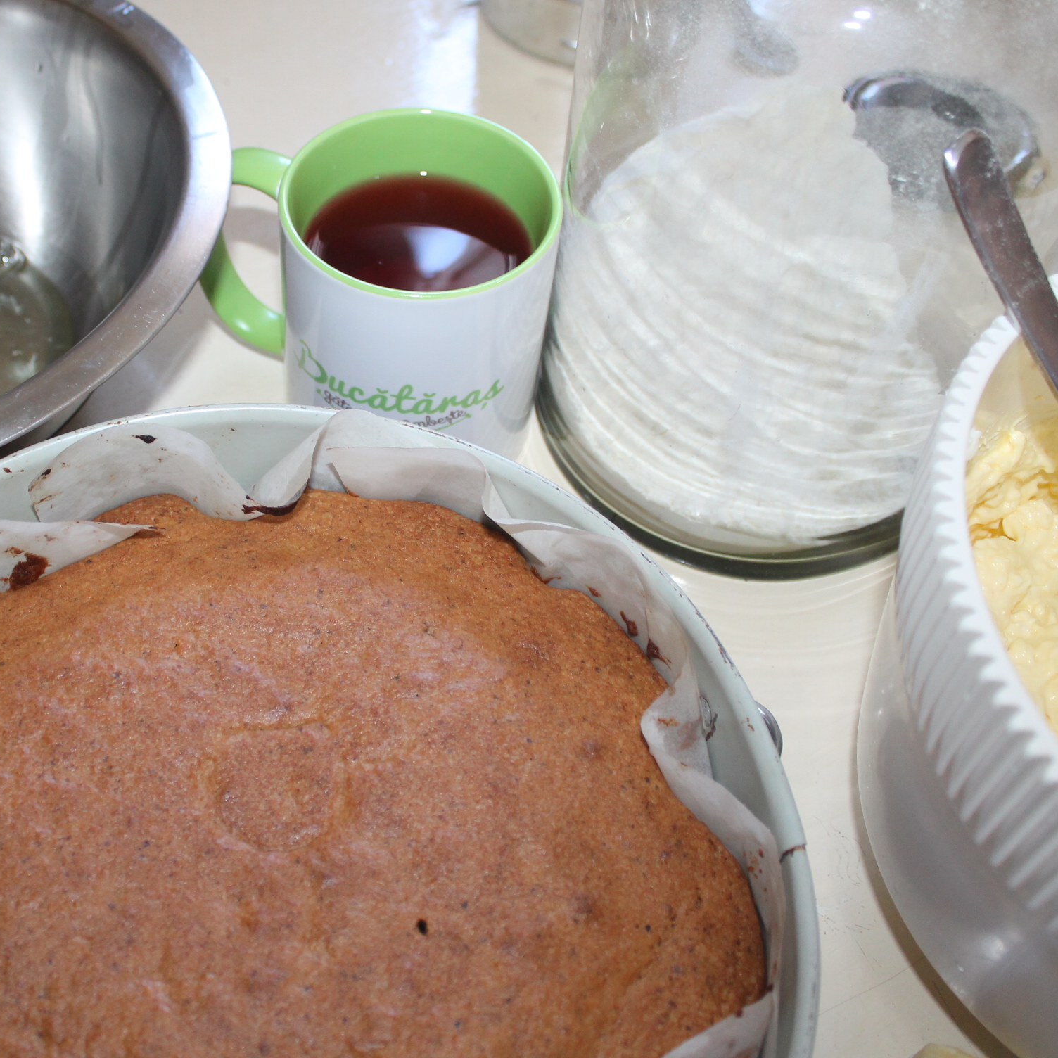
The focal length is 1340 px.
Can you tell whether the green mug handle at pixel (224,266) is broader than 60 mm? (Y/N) N.
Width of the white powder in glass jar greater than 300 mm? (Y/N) N.
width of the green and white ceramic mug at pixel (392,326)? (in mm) Close to 98 mm.
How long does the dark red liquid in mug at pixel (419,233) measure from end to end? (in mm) It measures roughly 69 mm.
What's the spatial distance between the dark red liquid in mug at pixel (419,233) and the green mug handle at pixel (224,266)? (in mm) Around 70 mm, point to point.
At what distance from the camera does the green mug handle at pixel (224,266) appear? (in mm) About 447 mm.
